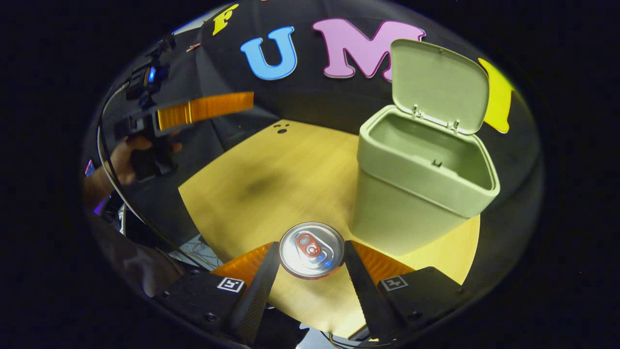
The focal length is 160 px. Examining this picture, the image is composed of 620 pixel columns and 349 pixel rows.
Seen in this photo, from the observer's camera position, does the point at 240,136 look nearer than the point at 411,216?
No

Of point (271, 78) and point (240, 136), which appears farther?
point (240, 136)

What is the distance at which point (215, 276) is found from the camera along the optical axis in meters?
0.064

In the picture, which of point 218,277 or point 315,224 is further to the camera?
point 315,224

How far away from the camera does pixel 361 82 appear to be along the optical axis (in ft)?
1.317

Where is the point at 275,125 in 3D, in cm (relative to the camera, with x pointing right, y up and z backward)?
(-21.3, 37.2, -88.6)

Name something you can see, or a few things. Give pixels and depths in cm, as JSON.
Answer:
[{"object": "wooden table", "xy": [281, 179], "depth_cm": 51.7}, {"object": "pop can", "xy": [311, 249], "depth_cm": 12.5}, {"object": "pale green bin", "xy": [411, 189], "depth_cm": 14.7}]

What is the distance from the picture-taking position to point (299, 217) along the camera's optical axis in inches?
15.57

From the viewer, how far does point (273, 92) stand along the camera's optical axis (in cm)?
66.6

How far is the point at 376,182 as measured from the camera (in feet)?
0.600

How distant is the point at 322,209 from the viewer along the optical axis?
1.348 ft

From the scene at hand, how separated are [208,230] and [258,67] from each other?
2.552ft

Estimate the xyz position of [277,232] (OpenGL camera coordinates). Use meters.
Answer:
(-0.081, -0.149, -0.365)

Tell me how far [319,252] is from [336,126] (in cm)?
70.1

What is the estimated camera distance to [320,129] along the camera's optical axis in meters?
0.780

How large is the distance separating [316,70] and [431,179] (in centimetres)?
56.2

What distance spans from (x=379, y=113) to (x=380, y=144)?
0.340 feet

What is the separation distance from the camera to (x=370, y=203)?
21.9 cm
